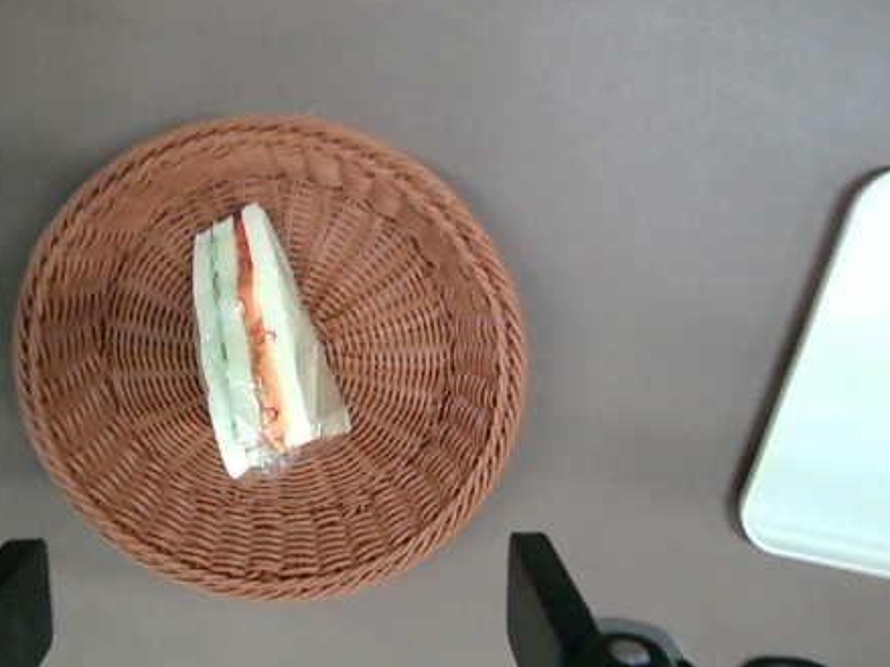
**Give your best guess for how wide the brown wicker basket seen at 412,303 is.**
About 11in, judging by the image.

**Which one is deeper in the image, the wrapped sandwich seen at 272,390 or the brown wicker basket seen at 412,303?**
the brown wicker basket

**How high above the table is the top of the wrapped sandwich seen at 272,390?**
Its top is 5in up.

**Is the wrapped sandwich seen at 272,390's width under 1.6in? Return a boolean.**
false

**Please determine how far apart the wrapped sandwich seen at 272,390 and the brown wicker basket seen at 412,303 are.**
About 5in, straight-line.

